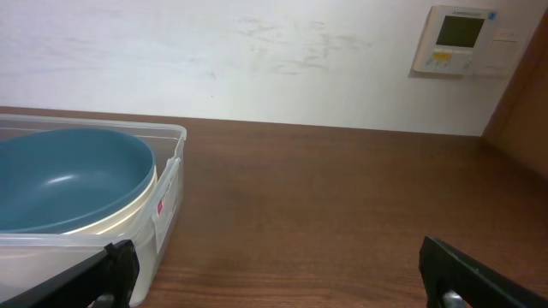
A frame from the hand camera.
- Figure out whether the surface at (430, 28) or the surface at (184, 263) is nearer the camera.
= surface at (184, 263)
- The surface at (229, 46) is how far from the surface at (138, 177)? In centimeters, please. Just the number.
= 34.1
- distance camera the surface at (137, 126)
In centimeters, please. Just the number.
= 33.1
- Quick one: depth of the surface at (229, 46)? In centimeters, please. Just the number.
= 54.7
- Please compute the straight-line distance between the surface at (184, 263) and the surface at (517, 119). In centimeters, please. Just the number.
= 70.8
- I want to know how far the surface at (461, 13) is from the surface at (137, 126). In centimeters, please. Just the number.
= 59.2
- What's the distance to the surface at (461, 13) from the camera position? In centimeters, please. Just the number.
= 51.3
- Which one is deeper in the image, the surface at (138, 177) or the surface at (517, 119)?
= surface at (517, 119)
